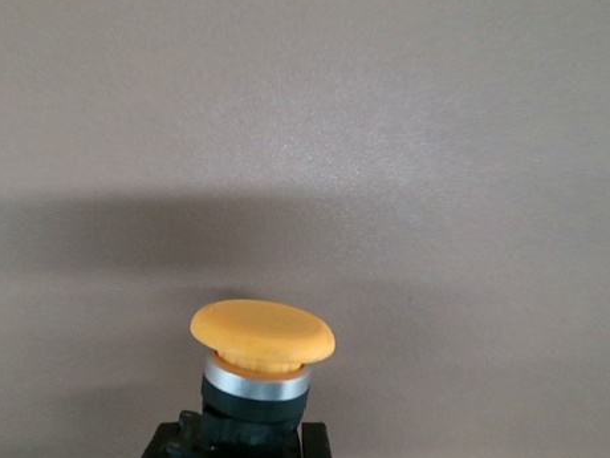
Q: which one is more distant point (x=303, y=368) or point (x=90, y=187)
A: point (x=90, y=187)
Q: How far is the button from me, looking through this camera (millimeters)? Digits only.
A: 128
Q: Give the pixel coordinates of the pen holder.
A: not in the image
